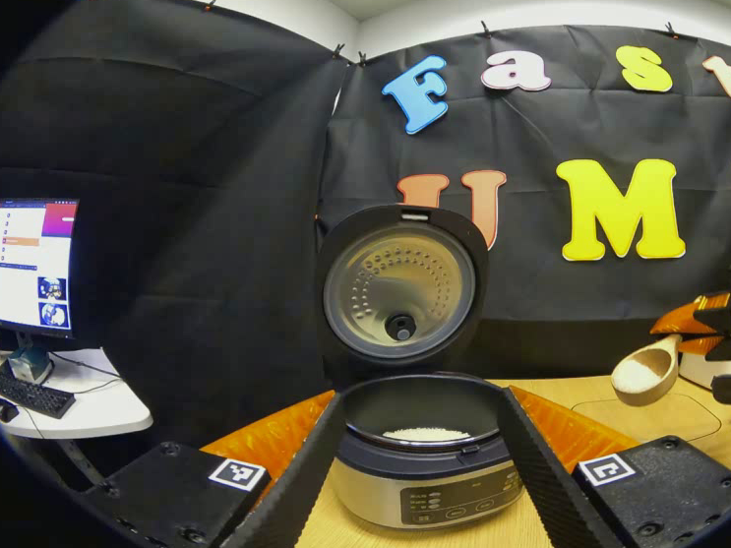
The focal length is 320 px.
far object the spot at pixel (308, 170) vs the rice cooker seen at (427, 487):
the spot at pixel (308, 170)
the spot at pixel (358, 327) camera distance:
38.9 cm
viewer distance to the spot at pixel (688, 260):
44.8 cm
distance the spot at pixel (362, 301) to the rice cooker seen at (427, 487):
25.1 cm
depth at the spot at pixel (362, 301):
38.1 cm
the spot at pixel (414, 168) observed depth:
90.6 cm
